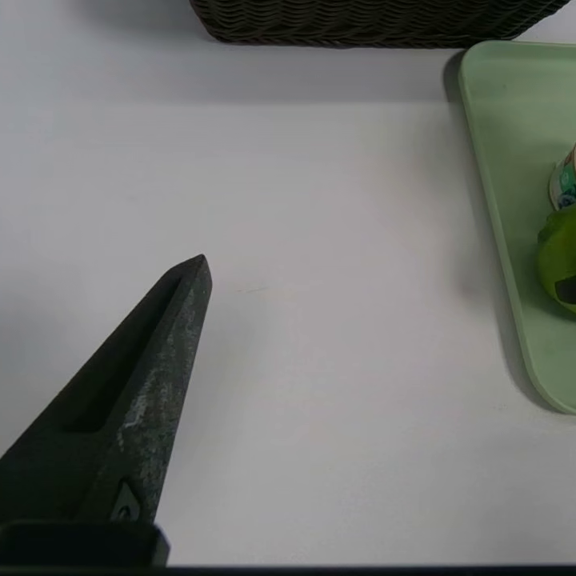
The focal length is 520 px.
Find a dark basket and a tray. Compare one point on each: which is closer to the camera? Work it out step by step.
Dark basket: pixel (313, 22), depth ≈ 32.6 cm
Tray: pixel (543, 90), depth ≈ 37.9 cm
Comparison: 32.6 < 37.9
Answer: dark basket
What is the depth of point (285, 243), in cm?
30.0
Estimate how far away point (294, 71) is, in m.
0.345
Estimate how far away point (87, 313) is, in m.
0.266
